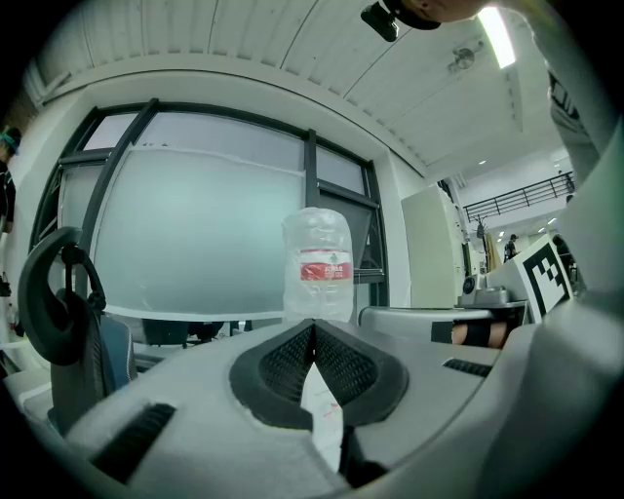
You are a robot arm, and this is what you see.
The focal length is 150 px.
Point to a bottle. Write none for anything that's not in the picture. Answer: (319, 269)
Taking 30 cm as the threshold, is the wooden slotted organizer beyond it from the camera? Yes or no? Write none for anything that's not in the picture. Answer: none
